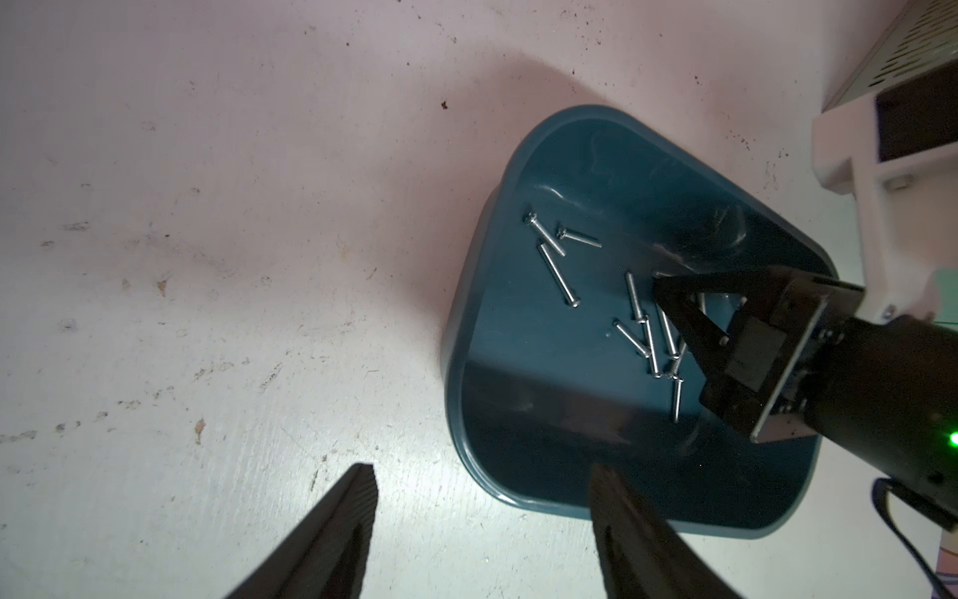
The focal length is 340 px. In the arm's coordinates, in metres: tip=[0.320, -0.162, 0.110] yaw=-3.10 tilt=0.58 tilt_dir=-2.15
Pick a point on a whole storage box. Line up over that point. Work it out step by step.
Whole storage box: pixel (455, 363)
Going straight down, the gripper lands at: (448, 437)
Gap right in the picture ≈ 0.003 m
Gap up in the picture ≈ 0.026 m
Picture right, in the arm's axes = (cos(yaw), sin(yaw)) = (cos(-3.10), sin(-3.10)) = (-0.999, -0.042)
Picture up, in the arm's axes = (-sin(yaw), cos(yaw)) = (0.042, -0.999)
Move = gap right * picture right + gap up * picture up = 0.003 * (-0.999, -0.042) + 0.026 * (0.042, -0.999) = (-0.002, -0.026) m
New position = tip + move = (0.320, -0.162) + (-0.002, -0.026) = (0.318, -0.188) m
Length of the move = sqrt((-0.002)^2 + (-0.026)^2) = 0.026 m
Lined up to begin with (within 0.02 m)? 0.026 >= 0.02, so no
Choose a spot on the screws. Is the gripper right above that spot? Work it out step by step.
Screws: pixel (555, 271)
Going straight down, the gripper lands at: (448, 437)
Gap right in the picture ≈ 0.084 m
Gap up in the picture ≈ 0.063 m
Picture right, in the arm's axes = (cos(yaw), sin(yaw)) = (cos(-3.10), sin(-3.10)) = (-0.999, -0.042)
Picture up, in the arm's axes = (-sin(yaw), cos(yaw)) = (0.042, -0.999)
Move = gap right * picture right + gap up * picture up = 0.084 * (-0.999, -0.042) + 0.063 * (0.042, -0.999) = (-0.081, -0.066) m
New position = tip + move = (0.320, -0.162) + (-0.081, -0.066) = (0.239, -0.228) m
Length of the move = sqrt((-0.081)^2 + (-0.066)^2) = 0.104 m
Lined up (within 0.02 m)? 0.104 >= 0.02, so no
